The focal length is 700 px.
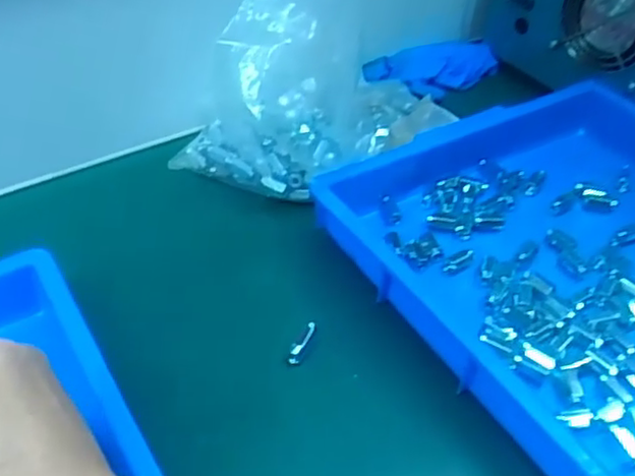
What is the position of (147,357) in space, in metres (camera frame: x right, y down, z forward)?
(-0.112, 0.079, 0.454)

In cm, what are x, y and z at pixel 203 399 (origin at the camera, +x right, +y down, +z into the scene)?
(-7.0, 9.9, 42.7)

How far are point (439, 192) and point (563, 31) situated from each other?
19.7cm

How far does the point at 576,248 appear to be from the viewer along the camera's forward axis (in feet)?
1.661

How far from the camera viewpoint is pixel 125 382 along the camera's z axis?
0.438 meters

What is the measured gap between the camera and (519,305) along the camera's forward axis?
464mm

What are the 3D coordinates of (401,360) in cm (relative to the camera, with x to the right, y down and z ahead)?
(5.2, 7.6, 43.8)

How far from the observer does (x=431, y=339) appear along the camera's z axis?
44.0 cm

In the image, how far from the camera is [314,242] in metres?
0.508

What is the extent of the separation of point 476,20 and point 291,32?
27.5 centimetres

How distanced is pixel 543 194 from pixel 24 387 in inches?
16.24

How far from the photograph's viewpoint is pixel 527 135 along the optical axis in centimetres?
58.6

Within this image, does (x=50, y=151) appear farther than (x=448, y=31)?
No

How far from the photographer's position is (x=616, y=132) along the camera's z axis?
1.947ft

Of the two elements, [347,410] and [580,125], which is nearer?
[347,410]

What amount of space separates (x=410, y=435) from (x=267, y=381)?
0.091 metres

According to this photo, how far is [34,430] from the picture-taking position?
26.1 cm

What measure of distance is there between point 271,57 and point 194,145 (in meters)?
0.115

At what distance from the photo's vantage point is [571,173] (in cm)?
57.1

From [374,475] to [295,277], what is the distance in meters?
0.151

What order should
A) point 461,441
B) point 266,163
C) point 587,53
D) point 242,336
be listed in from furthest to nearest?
point 587,53 → point 266,163 → point 242,336 → point 461,441

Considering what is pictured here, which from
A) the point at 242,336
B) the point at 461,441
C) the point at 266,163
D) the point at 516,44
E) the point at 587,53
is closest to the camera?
the point at 461,441
